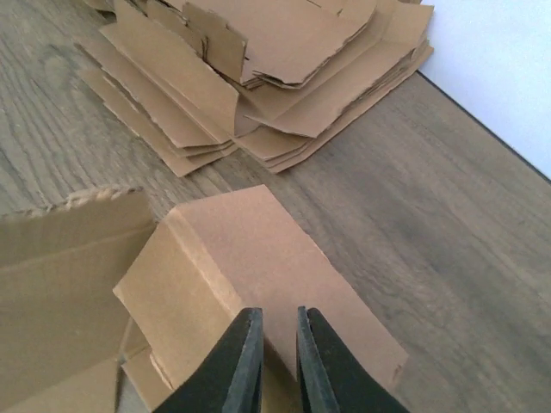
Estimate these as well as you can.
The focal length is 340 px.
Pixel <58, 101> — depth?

Roughly 0.355 m.

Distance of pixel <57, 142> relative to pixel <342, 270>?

Roughly 0.311 m.

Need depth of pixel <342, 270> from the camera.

Roughly 0.329 m.

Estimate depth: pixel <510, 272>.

Roughly 0.368 m.

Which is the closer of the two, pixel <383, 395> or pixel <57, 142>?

Pixel <383, 395>.

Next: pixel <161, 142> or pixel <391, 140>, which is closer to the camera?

Pixel <161, 142>.

